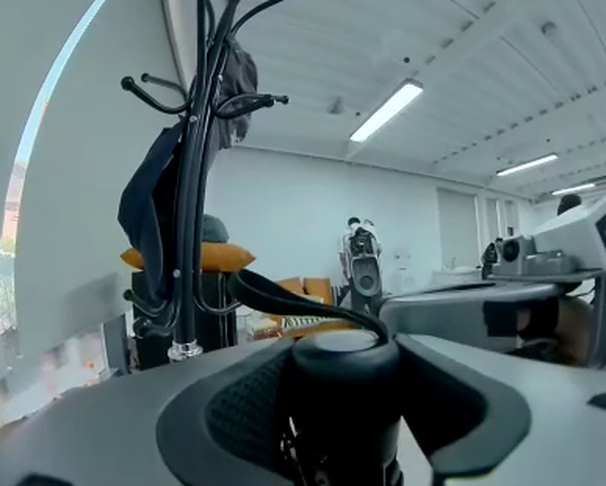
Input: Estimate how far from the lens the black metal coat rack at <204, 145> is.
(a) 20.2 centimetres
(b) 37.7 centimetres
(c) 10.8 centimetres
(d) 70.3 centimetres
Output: b
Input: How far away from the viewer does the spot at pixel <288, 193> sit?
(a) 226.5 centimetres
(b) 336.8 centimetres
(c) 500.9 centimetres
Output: b
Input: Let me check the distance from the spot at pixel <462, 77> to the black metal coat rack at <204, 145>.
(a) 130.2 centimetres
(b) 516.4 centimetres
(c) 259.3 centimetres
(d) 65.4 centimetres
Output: c
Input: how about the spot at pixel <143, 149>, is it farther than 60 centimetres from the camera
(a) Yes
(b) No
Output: a
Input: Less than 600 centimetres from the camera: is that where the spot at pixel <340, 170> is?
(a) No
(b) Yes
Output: b
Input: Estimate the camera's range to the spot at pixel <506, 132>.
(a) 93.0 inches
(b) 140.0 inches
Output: a
